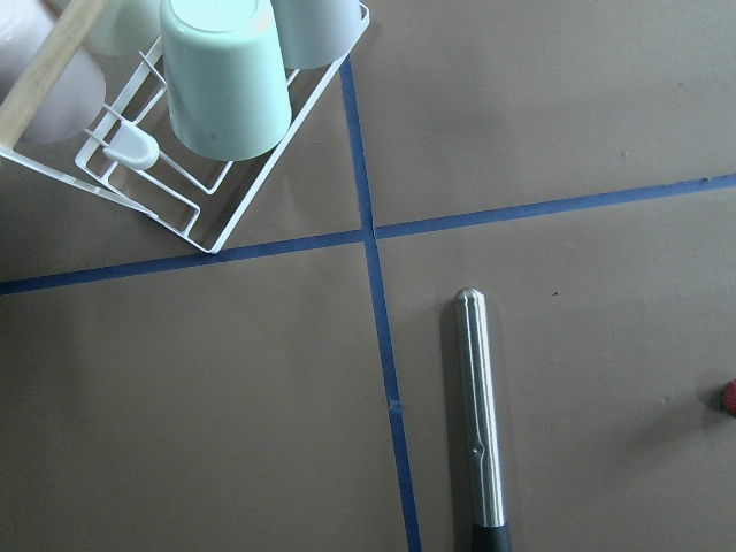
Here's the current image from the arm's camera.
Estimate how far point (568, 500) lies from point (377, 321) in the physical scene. Around 0.198 m
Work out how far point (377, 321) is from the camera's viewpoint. Around 0.413 m
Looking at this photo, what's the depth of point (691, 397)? Around 0.405 m
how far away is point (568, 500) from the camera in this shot Around 0.404 m
